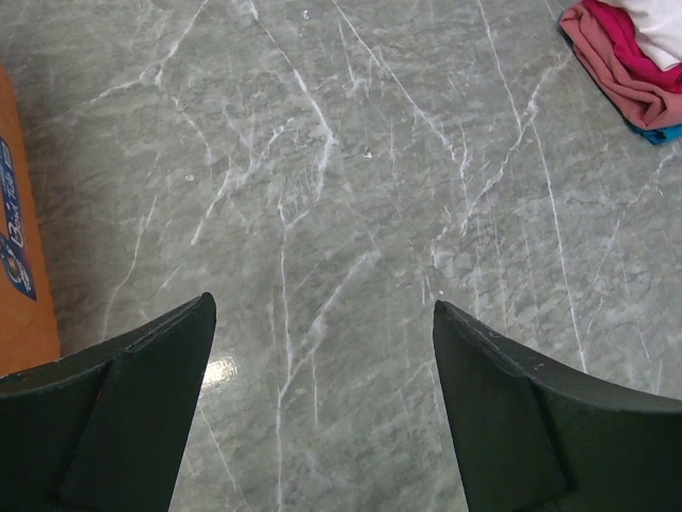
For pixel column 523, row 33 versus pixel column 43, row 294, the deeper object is pixel column 523, row 33.
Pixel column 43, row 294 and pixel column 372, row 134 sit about 32.7 cm from each other.
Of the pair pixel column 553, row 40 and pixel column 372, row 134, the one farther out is pixel column 553, row 40.
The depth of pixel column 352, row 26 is 49.5 cm.
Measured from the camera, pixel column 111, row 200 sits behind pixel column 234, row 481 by 5.7 cm.
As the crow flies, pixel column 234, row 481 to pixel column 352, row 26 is 48.9 cm.
